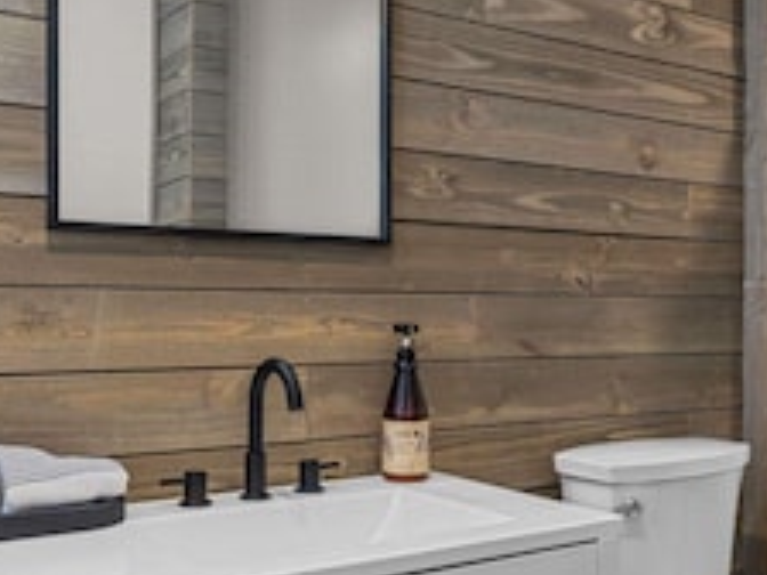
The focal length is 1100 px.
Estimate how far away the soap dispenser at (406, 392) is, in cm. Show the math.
Edges: (406, 322), (406, 481)
Physical size ≈ 26.9 cm
Size in the image = 481 − 322 = 159 px
Distance from the camera = focal length × physical size ÷ size in the image = 1100 × 26.9 ÷ 159 = 186.1 cm
